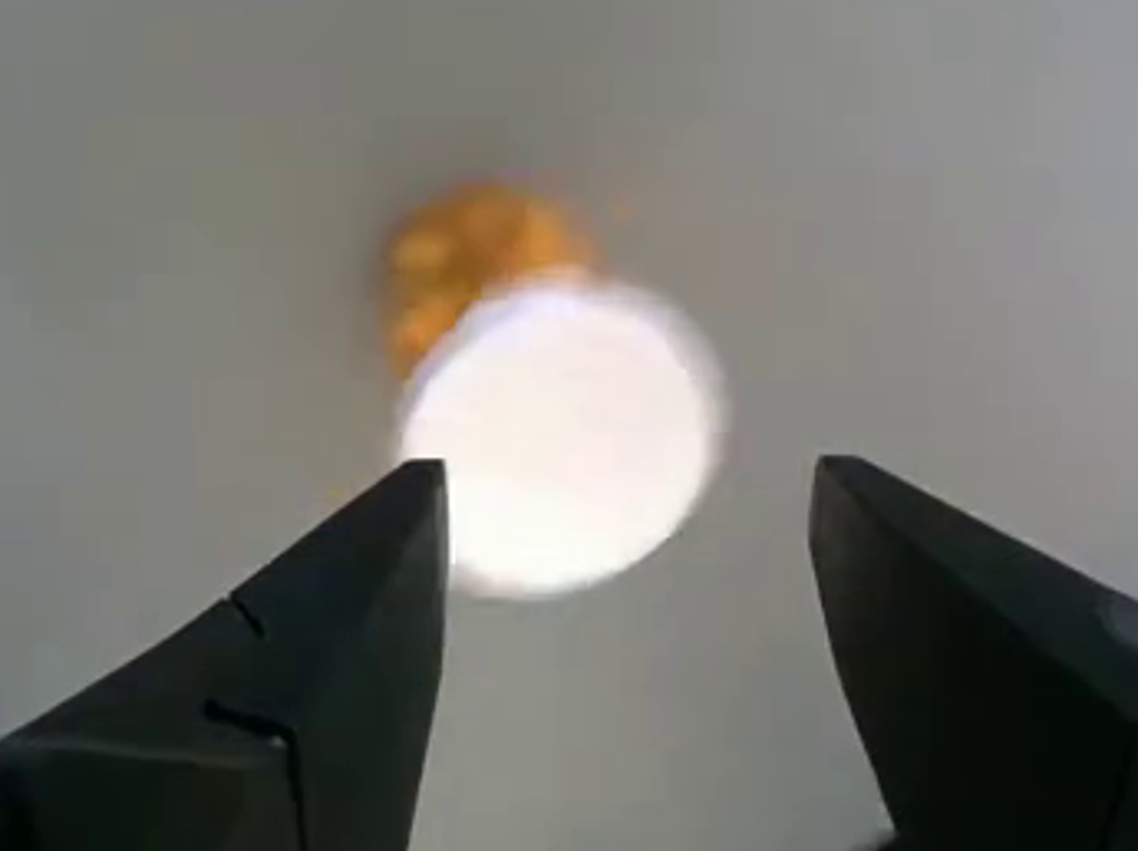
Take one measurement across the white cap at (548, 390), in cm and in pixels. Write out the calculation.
Real span ≈ 3.9 cm
Edge pixels: (506, 291), (625, 566)
Span in pixels = √((625 − 506)² + (566 − 291)²) = 300 px
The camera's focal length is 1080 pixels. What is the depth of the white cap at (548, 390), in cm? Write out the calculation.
Distance from the camera = focal length × real span / span in pixels = 1080 × 3.9 / 300 = 14.0 cm
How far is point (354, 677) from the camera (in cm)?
6.6
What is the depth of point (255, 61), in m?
0.171
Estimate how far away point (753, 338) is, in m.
0.209
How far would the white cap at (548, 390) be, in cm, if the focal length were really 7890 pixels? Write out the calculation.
Distance from the camera = focal length × real span / span in pixels = 7890 × 3.9 / 300 = 102.6 cm
